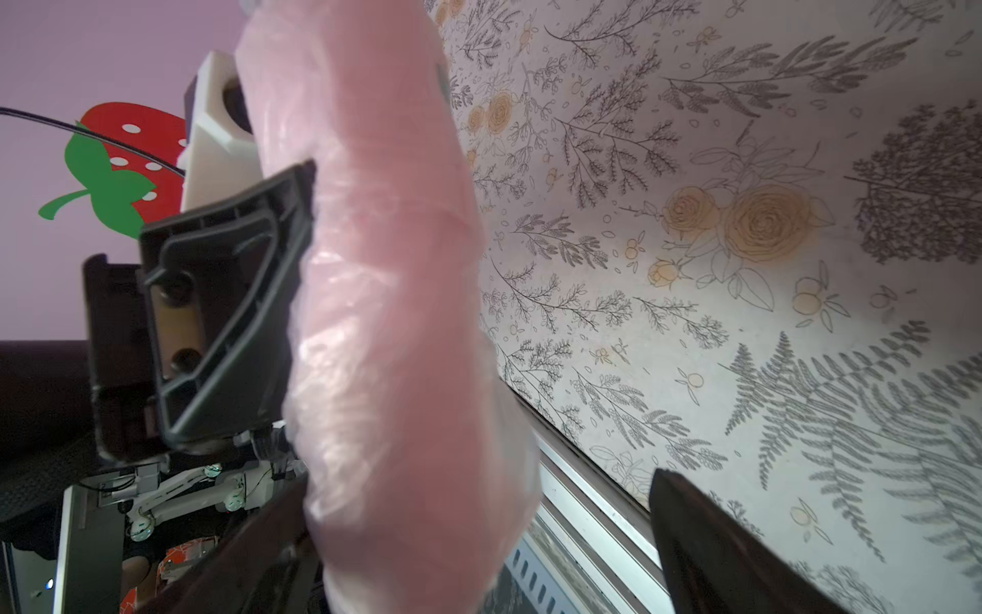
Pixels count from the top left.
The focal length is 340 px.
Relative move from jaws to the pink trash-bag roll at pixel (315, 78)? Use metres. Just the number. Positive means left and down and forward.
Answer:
0.037, -0.095, 0.024
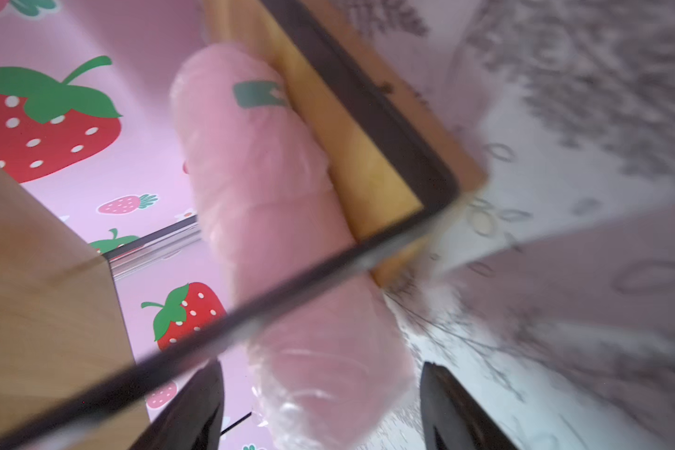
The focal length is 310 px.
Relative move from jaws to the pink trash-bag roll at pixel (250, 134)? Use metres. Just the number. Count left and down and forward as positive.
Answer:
0.024, -0.061, 0.044
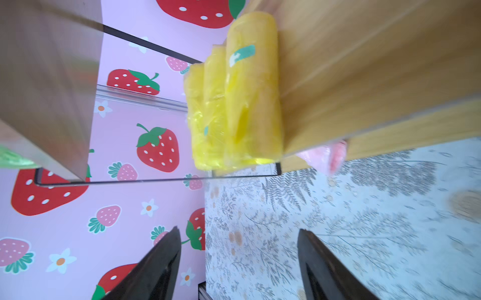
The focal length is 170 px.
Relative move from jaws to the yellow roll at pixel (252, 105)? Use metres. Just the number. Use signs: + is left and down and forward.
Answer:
-0.012, -0.054, 0.078
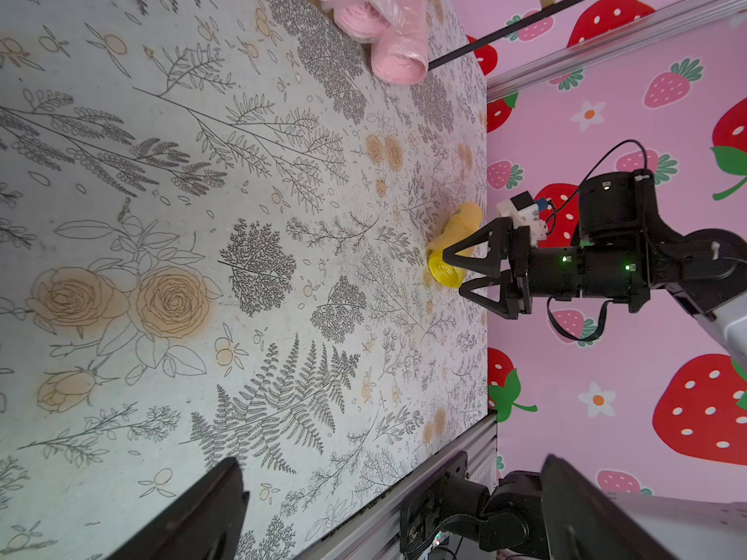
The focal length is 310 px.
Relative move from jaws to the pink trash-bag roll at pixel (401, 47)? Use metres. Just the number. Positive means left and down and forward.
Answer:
-0.004, -0.148, 0.311
